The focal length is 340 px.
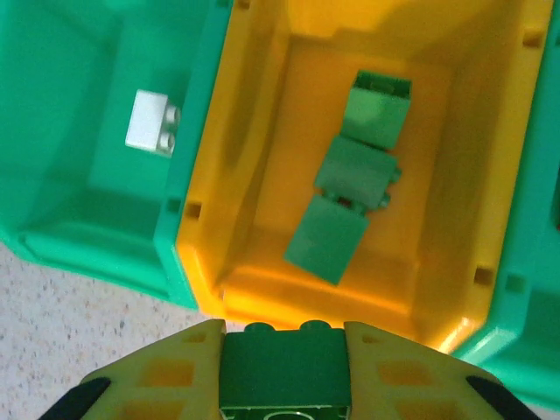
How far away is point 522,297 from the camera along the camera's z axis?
11.9 centimetres

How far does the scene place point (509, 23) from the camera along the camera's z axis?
0.13 meters

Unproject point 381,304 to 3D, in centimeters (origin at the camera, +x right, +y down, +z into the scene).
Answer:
(5.5, 5.1, 19.0)

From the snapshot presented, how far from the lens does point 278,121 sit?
0.21 metres

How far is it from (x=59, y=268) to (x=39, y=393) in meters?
0.10

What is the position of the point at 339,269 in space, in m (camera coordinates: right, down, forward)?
(0.030, 0.028, 0.173)

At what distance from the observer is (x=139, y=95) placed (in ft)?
0.64

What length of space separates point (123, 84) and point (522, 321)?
25.5cm

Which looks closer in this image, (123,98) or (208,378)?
(208,378)

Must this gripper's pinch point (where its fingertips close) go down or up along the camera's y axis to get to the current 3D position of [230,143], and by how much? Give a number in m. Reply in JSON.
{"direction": "up", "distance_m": 0.065}

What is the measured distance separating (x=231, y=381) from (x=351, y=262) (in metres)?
0.14

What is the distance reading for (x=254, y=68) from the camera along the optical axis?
156 millimetres

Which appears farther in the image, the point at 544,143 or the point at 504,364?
the point at 504,364

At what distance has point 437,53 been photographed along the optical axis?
0.19m

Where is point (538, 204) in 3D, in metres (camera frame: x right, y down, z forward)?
(0.091, -0.003, 0.119)

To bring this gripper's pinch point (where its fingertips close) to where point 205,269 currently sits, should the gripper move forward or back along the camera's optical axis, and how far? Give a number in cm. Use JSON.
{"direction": "forward", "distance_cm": 6.0}

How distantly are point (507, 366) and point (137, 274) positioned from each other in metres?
0.18

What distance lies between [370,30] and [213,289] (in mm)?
157

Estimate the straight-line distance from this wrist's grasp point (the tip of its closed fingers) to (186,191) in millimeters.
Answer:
77

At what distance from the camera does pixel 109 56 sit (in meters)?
0.22

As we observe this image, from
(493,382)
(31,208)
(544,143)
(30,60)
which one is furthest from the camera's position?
(31,208)

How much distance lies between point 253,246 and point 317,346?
0.443 ft

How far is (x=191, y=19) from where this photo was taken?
210 millimetres

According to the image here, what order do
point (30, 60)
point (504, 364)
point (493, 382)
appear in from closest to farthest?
1. point (493, 382)
2. point (504, 364)
3. point (30, 60)

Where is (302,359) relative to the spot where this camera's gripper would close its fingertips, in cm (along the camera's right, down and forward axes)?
(0.3, -0.3, -1.8)

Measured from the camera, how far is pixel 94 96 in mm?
220

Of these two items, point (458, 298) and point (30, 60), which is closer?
point (458, 298)
